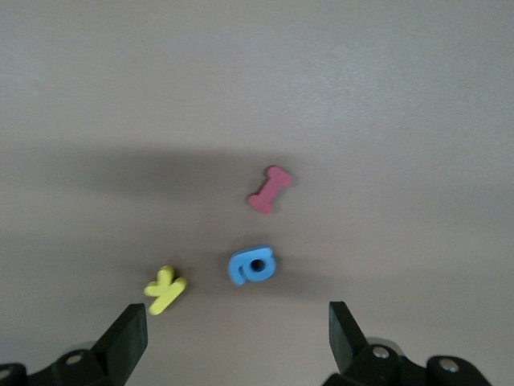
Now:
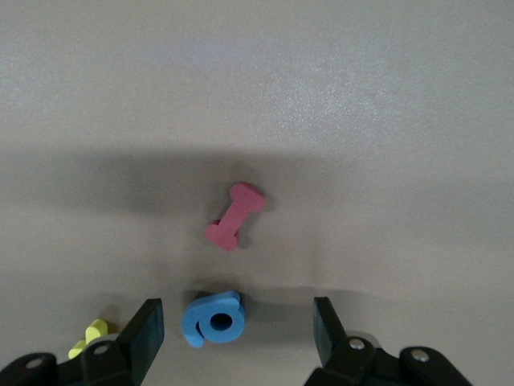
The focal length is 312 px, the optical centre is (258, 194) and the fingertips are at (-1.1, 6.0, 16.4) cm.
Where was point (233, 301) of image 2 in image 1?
[267, 251]
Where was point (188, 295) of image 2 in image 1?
[233, 247]
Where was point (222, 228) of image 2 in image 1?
[260, 198]
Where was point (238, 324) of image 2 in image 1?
[270, 267]
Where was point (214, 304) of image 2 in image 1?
[252, 253]
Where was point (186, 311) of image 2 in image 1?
[231, 258]
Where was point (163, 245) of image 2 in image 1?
[215, 211]
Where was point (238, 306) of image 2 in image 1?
[270, 255]
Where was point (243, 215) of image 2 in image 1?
[276, 188]
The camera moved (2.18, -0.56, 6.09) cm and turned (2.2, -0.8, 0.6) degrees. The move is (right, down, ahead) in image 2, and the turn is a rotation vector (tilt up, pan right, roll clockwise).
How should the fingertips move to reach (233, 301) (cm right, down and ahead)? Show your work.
In image 1: (267, 251)
Lens distortion: small
With the camera's turn undone = (267, 251) rotated by (-2.2, 0.8, -0.6) degrees = (272, 263)
Shift in x = 272 - 233 = 39 px
Pixels from centre = 272 - 258 = 14 px
Depth = (focal length * move right - pixels from centre * move ahead) / shift = (312 * 2.18 - 14 * 6.09) / 39 = (680.16 - 85.26) / 39 = 594.9 / 39 = 15.3 cm
Right of the camera = (x - centre x) * depth / focal length = (233 - 258) * 15.3 / 312 = -1.2 cm
Down from the camera = (y - centre y) * depth / focal length = (301 - 194) * 15.3 / 312 = 5.2 cm
From the fingertips = (right, down, depth) - fingertips = (-1.2, 5.2, 15.3) - (-1.1, 6.0, 16.4) = (-0.1, -0.8, -1.1) cm
Between the fingers? yes
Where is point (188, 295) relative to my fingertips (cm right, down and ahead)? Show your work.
In image 1: (233, 247)
Lens distortion: small
With the camera's turn undone = (233, 247) rotated by (-2.2, 0.8, -0.6) degrees = (238, 260)
Shift in x = 238 - 188 = 50 px
Pixels from centre = 238 - 258 = -20 px
Depth = (focal length * move right - pixels from centre * move ahead) / shift = (312 * 2.18 - (-20) * 6.09) / 50 = (680.16 - (-121.8)) / 50 = 801.96 / 50 = 16.0 cm
Right of the camera = (x - centre x) * depth / focal length = (188 - 258) * 16.0 / 312 = -3.6 cm
Down from the camera = (y - centre y) * depth / focal length = (295 - 194) * 16.0 / 312 = 5.2 cm
From the fingertips = (right, down, depth) - fingertips = (-3.6, 5.2, 16.0) - (-1.1, 6.0, 16.4) = (-2.5, -0.8, -0.4) cm
Between the fingers? maybe
